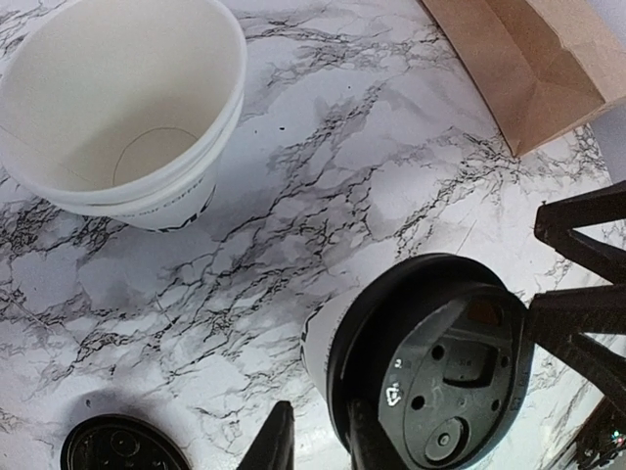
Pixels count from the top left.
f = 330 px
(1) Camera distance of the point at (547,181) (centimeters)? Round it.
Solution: 30 cm or so.
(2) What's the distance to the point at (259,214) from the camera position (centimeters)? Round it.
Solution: It's roughly 21 cm from the lens.
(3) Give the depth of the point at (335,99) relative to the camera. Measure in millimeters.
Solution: Depth: 242 mm.
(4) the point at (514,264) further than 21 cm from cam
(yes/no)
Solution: yes
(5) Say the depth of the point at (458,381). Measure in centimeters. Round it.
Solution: 10 cm or so.
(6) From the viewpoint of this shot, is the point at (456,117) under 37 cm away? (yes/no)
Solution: yes
